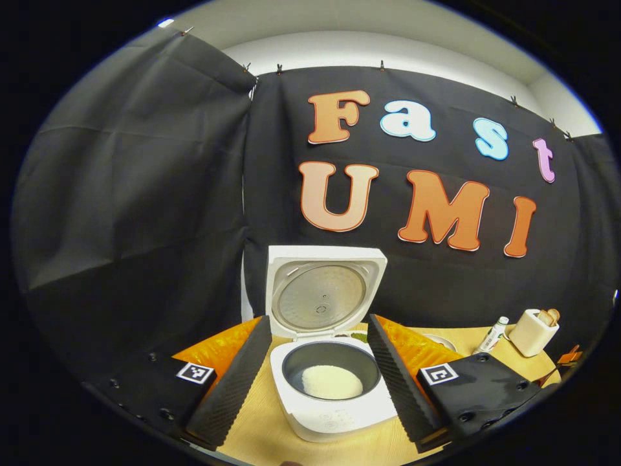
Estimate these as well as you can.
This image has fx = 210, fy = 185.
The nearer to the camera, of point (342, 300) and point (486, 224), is point (342, 300).
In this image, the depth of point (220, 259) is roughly 819 mm.
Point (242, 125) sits 860 mm from the camera.
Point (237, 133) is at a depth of 834 mm.
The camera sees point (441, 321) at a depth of 695 mm.
